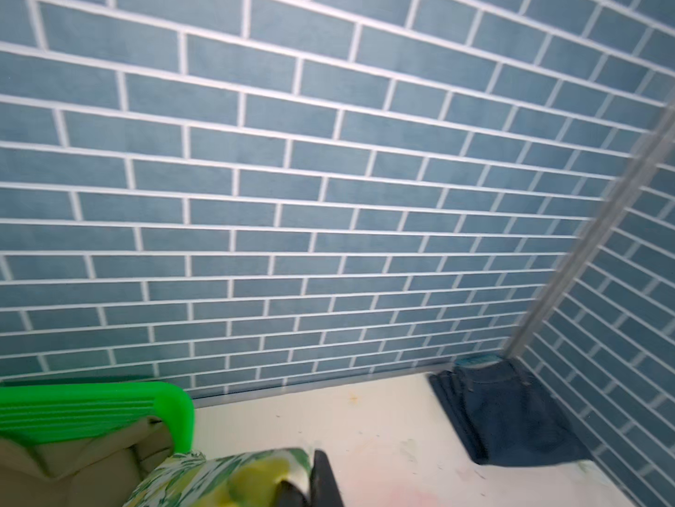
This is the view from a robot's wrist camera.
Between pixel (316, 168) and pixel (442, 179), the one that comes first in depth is pixel (316, 168).
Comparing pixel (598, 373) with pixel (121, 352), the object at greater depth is pixel (598, 373).
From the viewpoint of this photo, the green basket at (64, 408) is 41.5 cm away.
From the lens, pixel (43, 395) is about 39.9 cm away.
